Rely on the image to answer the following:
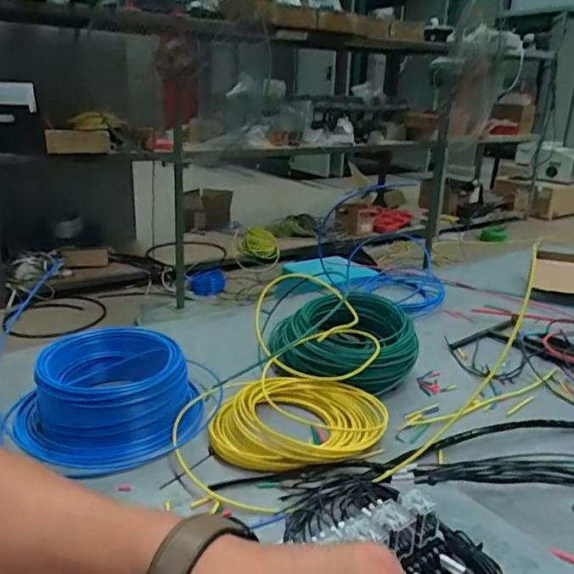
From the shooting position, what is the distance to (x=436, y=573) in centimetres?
41.4

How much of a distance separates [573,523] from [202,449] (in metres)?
0.38

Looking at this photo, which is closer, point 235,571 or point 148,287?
point 235,571

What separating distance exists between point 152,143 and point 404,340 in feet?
7.23

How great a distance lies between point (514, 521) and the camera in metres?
0.51

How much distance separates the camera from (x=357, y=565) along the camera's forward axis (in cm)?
22.9

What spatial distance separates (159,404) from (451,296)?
2.137 ft

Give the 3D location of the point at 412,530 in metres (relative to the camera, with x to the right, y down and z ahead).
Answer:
(0.098, 0.189, 0.417)

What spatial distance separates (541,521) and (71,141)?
2.11 metres

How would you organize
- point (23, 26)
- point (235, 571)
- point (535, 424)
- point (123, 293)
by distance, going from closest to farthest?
point (235, 571) < point (535, 424) < point (23, 26) < point (123, 293)

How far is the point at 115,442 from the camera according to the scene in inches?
23.40

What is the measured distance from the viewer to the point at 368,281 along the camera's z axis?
1090 millimetres

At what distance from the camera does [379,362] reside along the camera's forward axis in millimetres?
712

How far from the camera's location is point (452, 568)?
414 millimetres

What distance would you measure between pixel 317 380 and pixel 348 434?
4.66 inches

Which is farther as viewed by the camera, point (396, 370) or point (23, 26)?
point (23, 26)

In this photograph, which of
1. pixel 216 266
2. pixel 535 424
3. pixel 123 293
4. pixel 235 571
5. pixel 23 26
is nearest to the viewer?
pixel 235 571

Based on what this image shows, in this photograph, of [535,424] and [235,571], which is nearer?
[235,571]

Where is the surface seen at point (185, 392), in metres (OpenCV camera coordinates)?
(-0.123, 0.128, 0.647)

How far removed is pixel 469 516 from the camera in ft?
1.66

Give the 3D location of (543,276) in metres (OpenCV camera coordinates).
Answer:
(0.546, -0.023, 1.138)

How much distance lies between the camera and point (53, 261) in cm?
231.0
